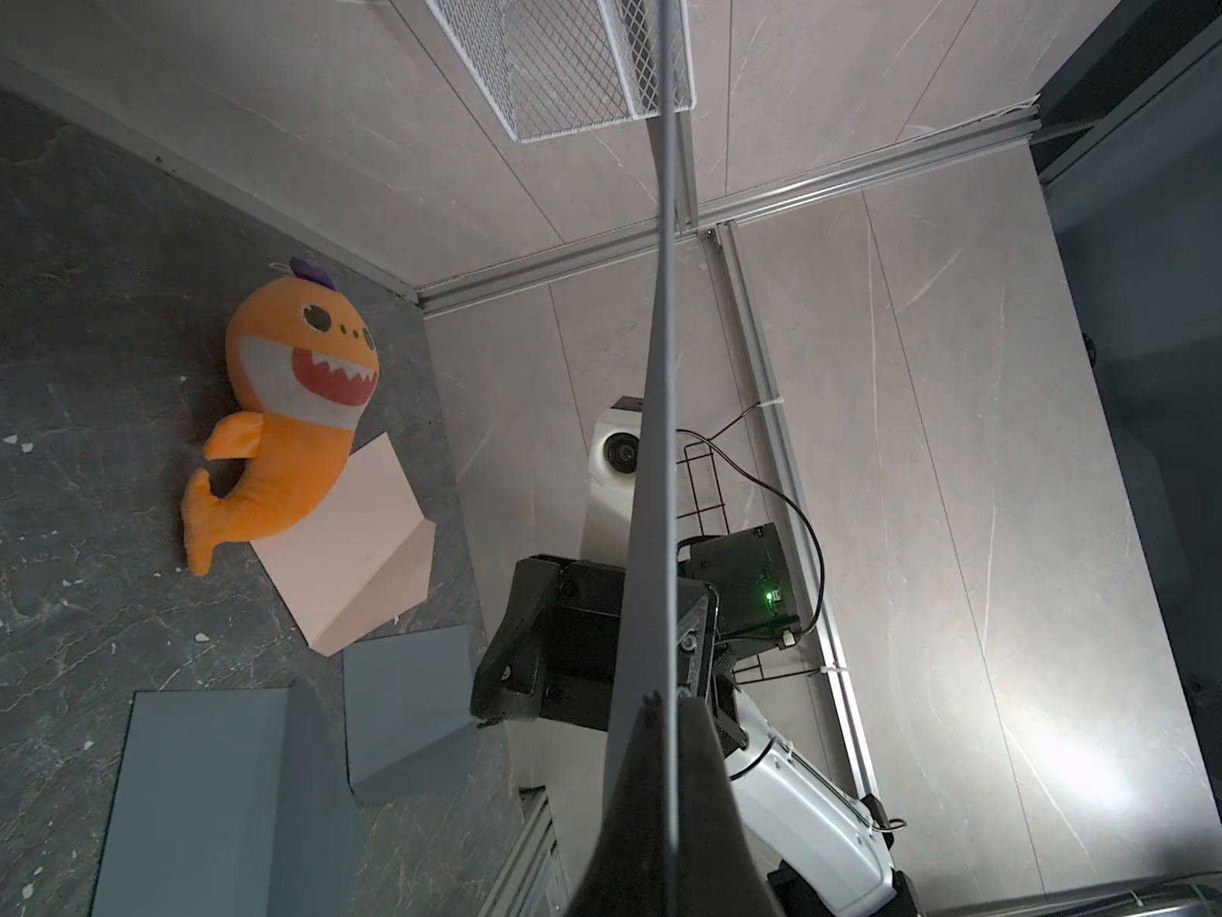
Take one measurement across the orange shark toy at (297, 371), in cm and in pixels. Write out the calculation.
True size ≈ 21.5 cm
Endpoints: (254, 539), (324, 271)
Size in pixels = √((324 − 254)² + (539 − 271)²) = 277 px
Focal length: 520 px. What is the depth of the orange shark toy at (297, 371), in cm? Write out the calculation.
Distance = focal length × true size / size in pixels = 520 × 21.5 / 277 = 40.4 cm
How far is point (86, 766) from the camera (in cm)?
28.1
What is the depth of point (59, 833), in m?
0.266
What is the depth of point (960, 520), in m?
0.754
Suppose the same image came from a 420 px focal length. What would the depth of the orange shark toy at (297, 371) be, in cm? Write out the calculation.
Distance = focal length × true size / size in pixels = 420 × 21.5 / 277 = 32.6 cm
